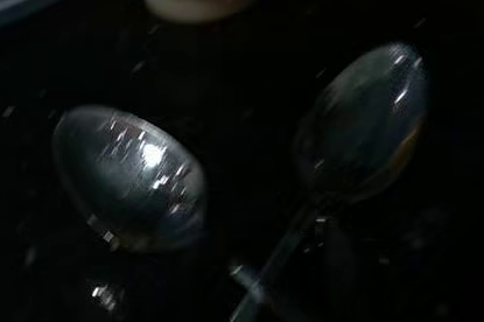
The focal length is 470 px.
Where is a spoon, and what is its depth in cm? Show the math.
Pixel: (331, 144)
Endpoints: (295, 138), (375, 194)
Span in the image = √((375 - 295)² + (194 - 138)²) = 98 px
True span ≈ 3.8 cm
Depth = focal length · true span / span in the image = 470 · 3.8 / 98 = 18.2 cm
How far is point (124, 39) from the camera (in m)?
0.248
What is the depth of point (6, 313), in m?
0.158
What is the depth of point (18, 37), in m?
0.257
